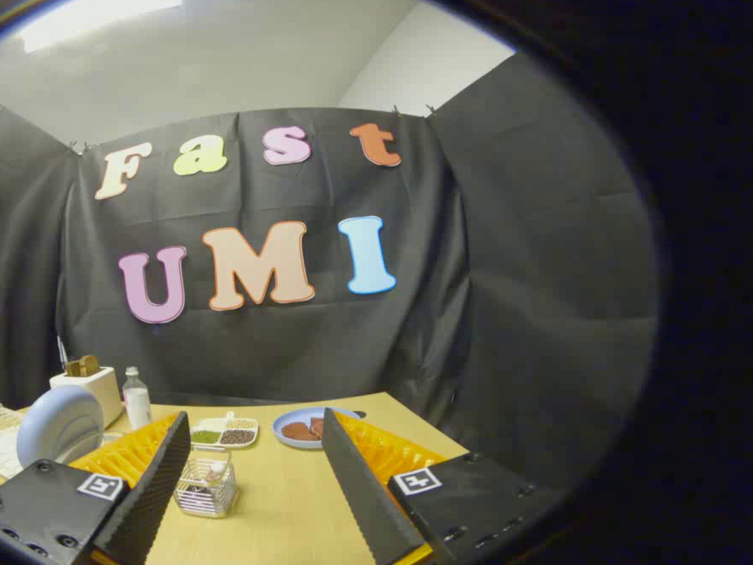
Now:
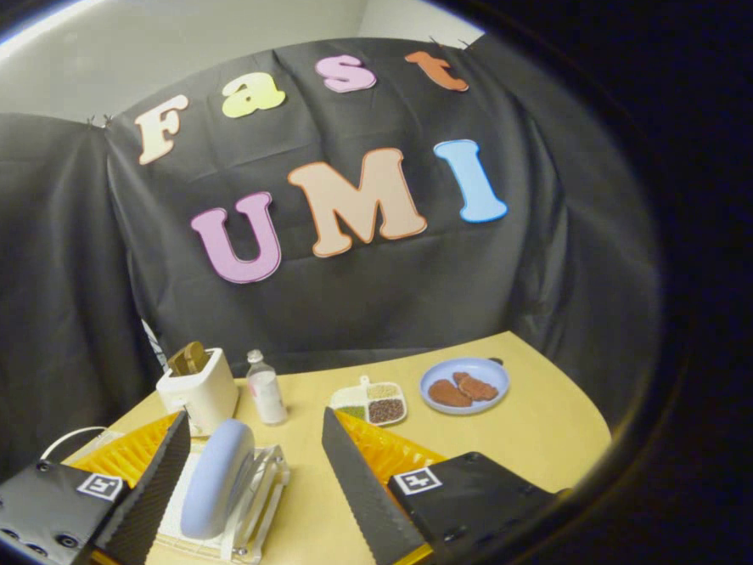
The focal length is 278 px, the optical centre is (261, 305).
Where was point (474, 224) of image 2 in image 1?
[360, 296]
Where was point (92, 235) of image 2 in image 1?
[38, 251]
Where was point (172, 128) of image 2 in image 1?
[130, 173]
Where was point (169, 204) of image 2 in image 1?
[106, 241]
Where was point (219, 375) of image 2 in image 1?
[105, 384]
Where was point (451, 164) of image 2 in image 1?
[350, 239]
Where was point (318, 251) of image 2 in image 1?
[214, 305]
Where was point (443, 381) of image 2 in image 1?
[299, 422]
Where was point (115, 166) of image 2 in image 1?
[75, 194]
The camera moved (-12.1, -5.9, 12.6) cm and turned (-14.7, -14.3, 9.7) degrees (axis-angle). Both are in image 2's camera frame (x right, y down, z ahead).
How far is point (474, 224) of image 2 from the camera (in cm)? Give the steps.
Match in image 1: (360, 296)
Lens distortion: too large to triangulate
Depth by eye ≈ 61.5 cm
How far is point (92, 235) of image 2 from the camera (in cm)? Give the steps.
Match in image 1: (38, 251)
Lens distortion: too large to triangulate
Depth by eye ≈ 84.3 cm
